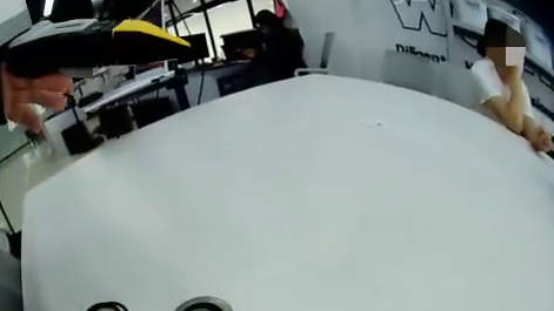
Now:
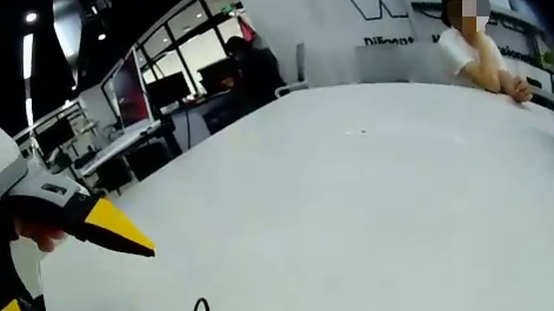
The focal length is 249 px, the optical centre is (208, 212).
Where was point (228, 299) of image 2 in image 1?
[215, 259]
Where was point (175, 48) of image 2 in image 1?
[203, 11]
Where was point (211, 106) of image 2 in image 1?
[227, 71]
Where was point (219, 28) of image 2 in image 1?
[252, 0]
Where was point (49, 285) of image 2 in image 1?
[30, 219]
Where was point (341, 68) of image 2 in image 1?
[368, 66]
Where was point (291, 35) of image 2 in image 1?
[323, 23]
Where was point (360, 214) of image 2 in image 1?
[366, 202]
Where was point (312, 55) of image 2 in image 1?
[340, 46]
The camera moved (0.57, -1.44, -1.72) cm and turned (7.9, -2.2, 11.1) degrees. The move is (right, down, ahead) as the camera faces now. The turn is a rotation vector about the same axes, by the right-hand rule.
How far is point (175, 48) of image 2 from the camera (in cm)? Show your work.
In image 1: (203, 11)
Lens distortion: too large to triangulate
Depth ≈ 330.0 cm
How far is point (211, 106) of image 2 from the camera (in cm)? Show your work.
In image 1: (227, 71)
Lens distortion: too large to triangulate
Depth ≈ 189.5 cm
